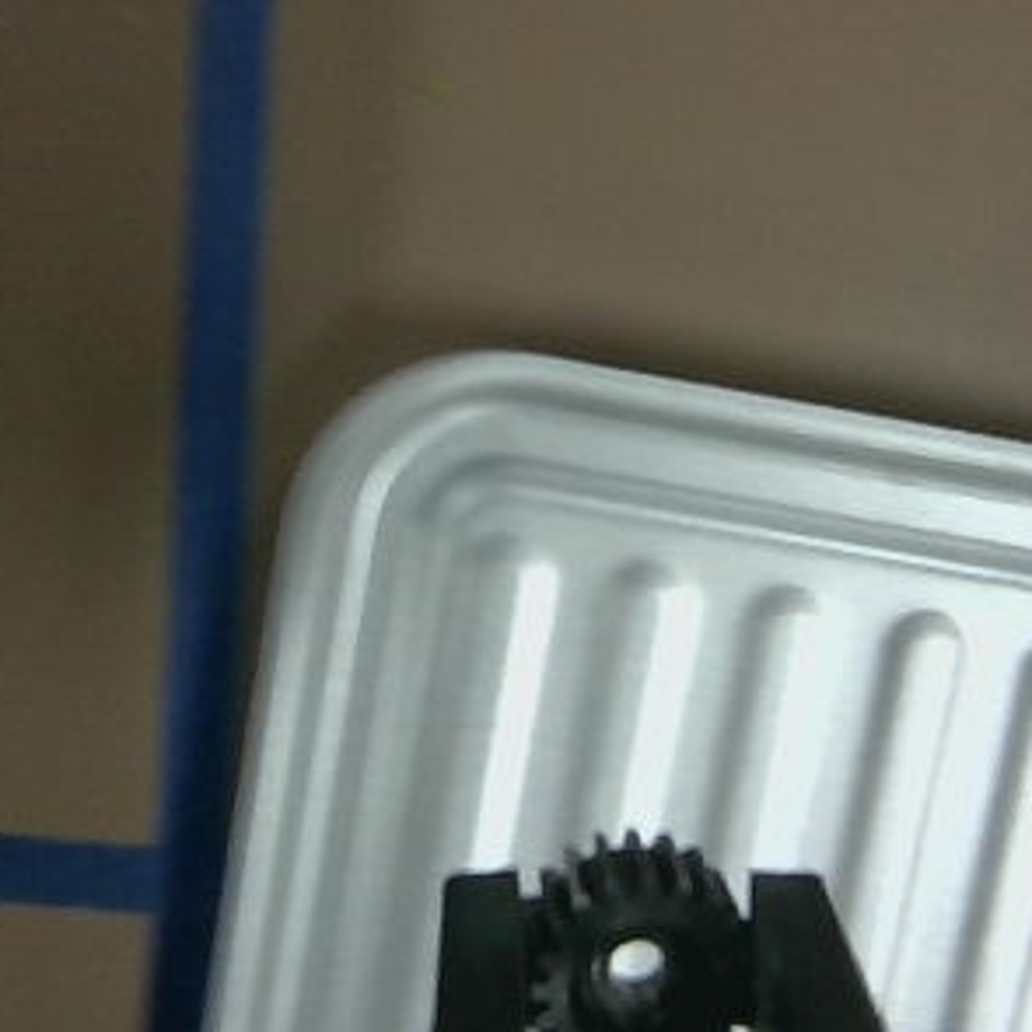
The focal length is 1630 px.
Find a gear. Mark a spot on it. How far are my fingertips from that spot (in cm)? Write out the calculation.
Where the fingertips would meet: at (634, 977), depth: about 16.0 cm
Gear: at (634, 925), depth: about 14.5 cm
Forward = object depth - fingertip depth = 14.5 - 16.0 = -1.5 cm
Right of the fingertips: about -0.1 cm
Down from the fingertips: about -1.0 cm
Distance = sqrt(forward^2 + right^2 + down^2) = sqrt((-1.5)^2 + (-0.1)^2 + (-1.0)^2) = 1.8 cm
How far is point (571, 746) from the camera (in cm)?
24.2
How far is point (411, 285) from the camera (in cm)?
23.6
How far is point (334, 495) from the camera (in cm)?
23.5
